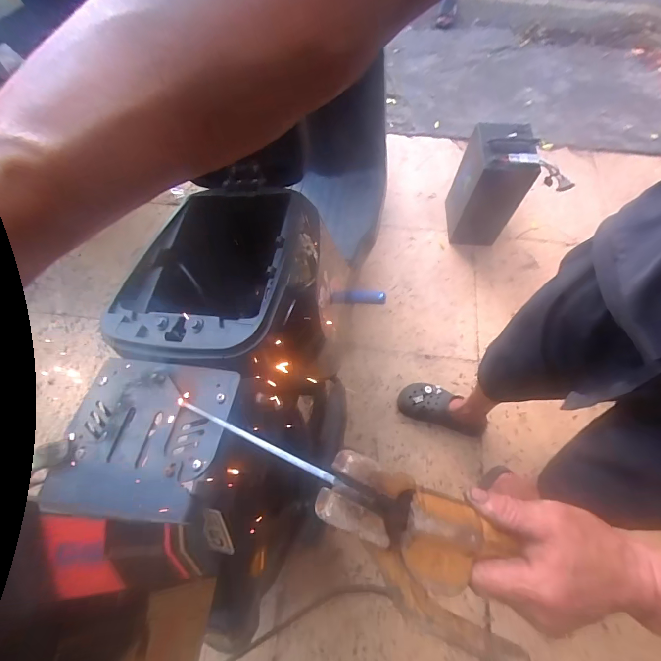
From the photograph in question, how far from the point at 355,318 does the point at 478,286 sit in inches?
16.58

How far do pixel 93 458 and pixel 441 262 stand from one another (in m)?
1.123

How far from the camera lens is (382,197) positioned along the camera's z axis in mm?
976

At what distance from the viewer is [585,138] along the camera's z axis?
143.0 cm

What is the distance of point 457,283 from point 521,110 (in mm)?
794

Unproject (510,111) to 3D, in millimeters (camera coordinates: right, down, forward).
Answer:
(694, -846, 1458)

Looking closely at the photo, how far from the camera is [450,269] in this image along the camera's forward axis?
126.6cm

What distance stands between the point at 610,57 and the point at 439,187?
1.048m

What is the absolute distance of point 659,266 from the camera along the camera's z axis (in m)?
0.391

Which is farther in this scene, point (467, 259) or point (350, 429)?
point (467, 259)

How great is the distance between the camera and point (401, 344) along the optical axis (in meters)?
1.186

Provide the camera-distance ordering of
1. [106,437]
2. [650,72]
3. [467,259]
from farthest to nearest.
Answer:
[650,72], [467,259], [106,437]

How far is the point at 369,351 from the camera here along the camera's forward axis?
117.6 centimetres

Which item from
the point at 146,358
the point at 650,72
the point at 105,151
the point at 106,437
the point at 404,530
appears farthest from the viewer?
the point at 650,72

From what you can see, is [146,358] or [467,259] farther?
[467,259]

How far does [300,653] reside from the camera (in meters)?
0.914

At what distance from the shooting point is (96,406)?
497mm

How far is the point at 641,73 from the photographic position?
5.088 feet

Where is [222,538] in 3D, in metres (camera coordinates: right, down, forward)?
(-0.144, 0.278, 0.505)

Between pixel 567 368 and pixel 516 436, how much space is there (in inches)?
23.52

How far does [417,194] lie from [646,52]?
1254mm

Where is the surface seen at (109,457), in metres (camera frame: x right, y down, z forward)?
(-0.264, 0.152, 0.450)

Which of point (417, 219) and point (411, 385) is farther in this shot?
point (417, 219)
